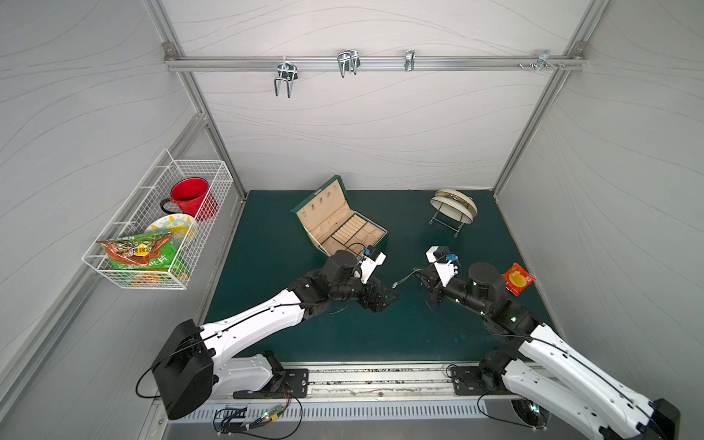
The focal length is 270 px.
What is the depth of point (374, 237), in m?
1.01
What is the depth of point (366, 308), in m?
0.66
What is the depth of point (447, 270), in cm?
62.7
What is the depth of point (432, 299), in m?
0.65
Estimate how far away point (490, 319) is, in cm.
56.5
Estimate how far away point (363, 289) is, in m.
0.67
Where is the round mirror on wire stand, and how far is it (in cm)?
(455, 209), 94.5 cm
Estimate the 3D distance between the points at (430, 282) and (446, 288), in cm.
4.4
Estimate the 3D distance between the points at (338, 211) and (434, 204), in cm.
39.1
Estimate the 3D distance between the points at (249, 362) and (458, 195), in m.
0.81
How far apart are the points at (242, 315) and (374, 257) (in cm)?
32.7
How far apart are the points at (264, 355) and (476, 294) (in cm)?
52.0
